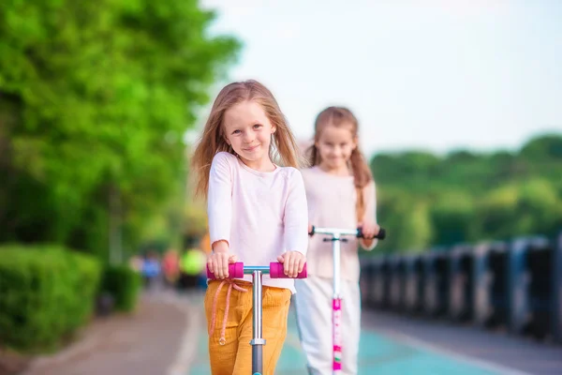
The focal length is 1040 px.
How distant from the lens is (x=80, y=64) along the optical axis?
45.7ft

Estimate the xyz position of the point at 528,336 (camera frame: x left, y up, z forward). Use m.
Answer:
(-3.71, -2.22, 15.52)

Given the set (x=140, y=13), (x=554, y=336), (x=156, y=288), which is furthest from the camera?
(x=156, y=288)

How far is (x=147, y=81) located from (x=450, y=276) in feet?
23.6

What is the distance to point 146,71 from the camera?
67.3ft

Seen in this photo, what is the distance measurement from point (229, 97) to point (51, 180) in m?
11.0

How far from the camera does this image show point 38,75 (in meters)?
13.9

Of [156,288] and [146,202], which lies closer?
[146,202]

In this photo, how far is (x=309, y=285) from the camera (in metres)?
6.04

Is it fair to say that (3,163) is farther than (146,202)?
No

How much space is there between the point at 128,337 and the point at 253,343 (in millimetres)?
13702

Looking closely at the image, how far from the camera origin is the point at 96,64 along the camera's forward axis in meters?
14.3

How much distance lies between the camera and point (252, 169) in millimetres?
4465

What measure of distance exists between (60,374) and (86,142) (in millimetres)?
4585

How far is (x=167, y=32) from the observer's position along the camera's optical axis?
825 inches

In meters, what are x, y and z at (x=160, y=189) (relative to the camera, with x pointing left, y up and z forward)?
(3.18, -0.06, 27.36)

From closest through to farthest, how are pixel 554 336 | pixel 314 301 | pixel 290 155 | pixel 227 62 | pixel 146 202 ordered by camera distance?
pixel 290 155, pixel 314 301, pixel 554 336, pixel 227 62, pixel 146 202

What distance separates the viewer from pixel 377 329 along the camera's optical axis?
18203 millimetres

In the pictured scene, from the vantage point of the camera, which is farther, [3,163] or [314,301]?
[3,163]

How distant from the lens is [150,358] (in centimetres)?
1285

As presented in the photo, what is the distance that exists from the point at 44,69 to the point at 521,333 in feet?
26.4

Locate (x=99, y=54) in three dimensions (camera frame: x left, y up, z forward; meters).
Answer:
(2.51, 1.83, 14.34)

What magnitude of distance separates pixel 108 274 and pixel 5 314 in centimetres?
1393
